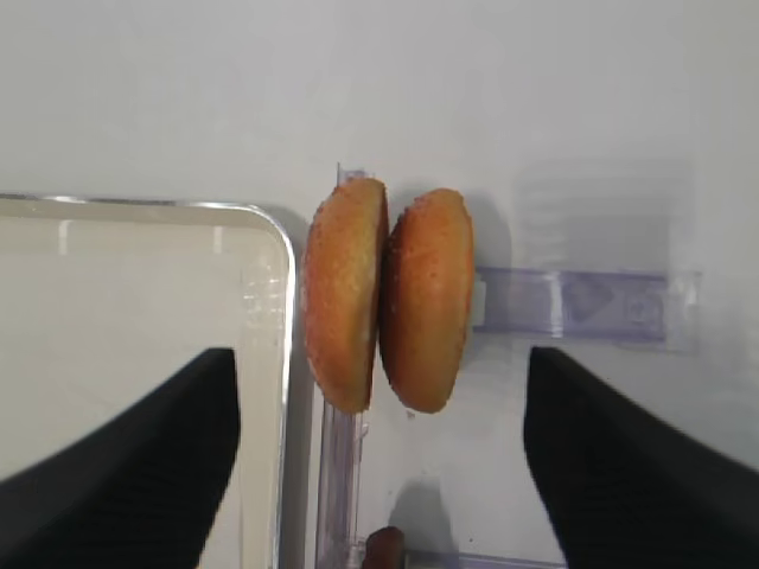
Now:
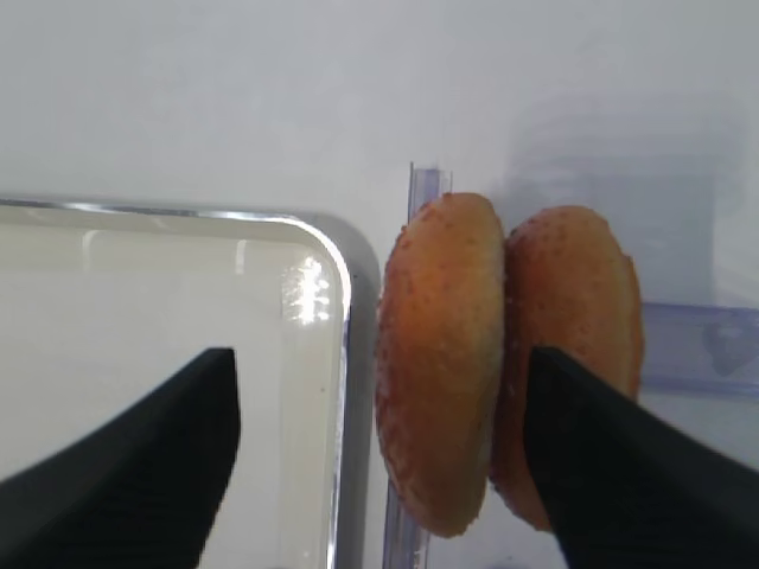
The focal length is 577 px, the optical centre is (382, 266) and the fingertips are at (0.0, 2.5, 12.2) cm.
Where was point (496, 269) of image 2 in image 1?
[374, 219]
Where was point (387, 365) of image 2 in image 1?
[306, 289]
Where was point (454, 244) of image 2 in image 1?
[348, 205]
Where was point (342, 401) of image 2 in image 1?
[288, 347]
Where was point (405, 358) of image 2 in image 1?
[316, 279]
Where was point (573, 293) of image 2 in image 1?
[430, 239]
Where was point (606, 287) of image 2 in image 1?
[451, 235]
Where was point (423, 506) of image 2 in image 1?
[329, 382]
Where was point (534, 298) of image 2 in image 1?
[407, 245]
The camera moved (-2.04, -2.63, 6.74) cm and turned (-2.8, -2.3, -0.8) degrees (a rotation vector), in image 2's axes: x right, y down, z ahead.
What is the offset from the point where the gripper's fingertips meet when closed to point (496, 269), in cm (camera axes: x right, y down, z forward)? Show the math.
In image 1: (374, 219)
Lens distortion: small
Corrected for the turn = (374, 219) rotated by (2.8, 2.3, 0.8) degrees = (398, 191)
Shift in x = 398 - 496 = -98 px
Pixels from centre = 398 - 382 = 16 px
Depth = (focal length × move right - pixels from centre × move ahead) / shift = (577 × (-2.04) - 16 × 6.74) / (-98) = (-1177.08 - 107.84) / (-98) = -1284.92 / (-98) = 13.1 cm
Right of the camera = (x - centre x) × depth / focal length = (496 - 382) × 13.1 / 577 = 2.6 cm
Down from the camera = (y - centre y) × depth / focal length = (269 - 266) × 13.1 / 577 = 0.1 cm
From the fingertips = (right, down, depth) - fingertips = (2.6, 0.1, 13.1) - (0.0, 2.5, 12.2) = (2.6, -2.4, 0.9) cm
Between the fingers? no
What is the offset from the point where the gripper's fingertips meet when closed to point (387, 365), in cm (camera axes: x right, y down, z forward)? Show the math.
In image 1: (306, 289)
Lens distortion: small
Corrected for the turn = (306, 289) rotated by (2.8, 2.3, 0.8) degrees = (329, 260)
Shift in y = 260 - 365 = -105 px
Pixels from centre = 260 - 266 = -6 px
Depth = (focal length × move down - pixels from centre × move ahead) / shift = (577 × (-2.63) - (-6) × 6.74) / (-105) = (-1517.51 - (-40.44)) / (-105) = -1477.07 / (-105) = 14.1 cm
Right of the camera = (x - centre x) × depth / focal length = (387 - 382) × 14.1 / 577 = 0.1 cm
Down from the camera = (y - centre y) × depth / focal length = (365 - 266) × 14.1 / 577 = 2.4 cm
From the fingertips = (right, down, depth) - fingertips = (0.1, 2.4, 14.1) - (0.0, 2.5, 12.2) = (0.1, -0.1, 1.9) cm
Between the fingers? no
